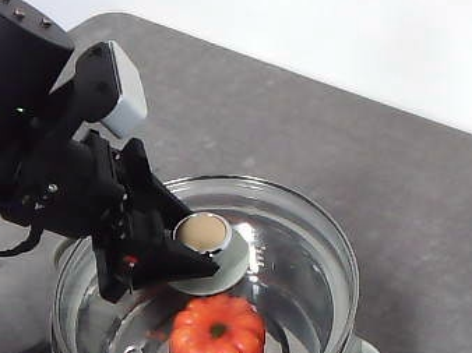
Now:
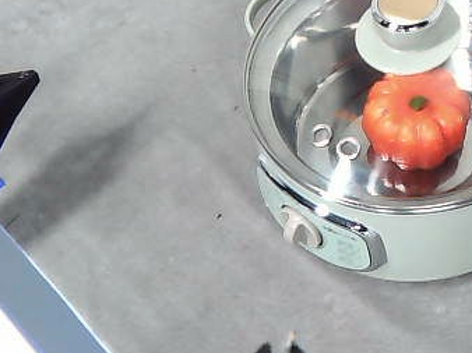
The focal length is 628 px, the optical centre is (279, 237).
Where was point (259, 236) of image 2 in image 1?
out of view
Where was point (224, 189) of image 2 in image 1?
out of view
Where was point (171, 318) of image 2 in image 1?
out of view
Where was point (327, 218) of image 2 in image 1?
out of view
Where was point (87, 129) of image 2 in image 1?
out of view
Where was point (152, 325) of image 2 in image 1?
out of view
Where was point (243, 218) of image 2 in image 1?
out of view
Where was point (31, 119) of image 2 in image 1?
out of view
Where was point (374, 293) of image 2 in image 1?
out of view
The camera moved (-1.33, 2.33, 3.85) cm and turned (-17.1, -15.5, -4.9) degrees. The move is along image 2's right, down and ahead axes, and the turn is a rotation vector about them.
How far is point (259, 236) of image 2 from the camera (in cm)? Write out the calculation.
Same point in image 1: out of view, so can't triangulate
Estimated depth ≈ 56.4 cm
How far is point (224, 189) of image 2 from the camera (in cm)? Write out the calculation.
Same point in image 1: out of view, so can't triangulate
Estimated depth ≈ 59.3 cm
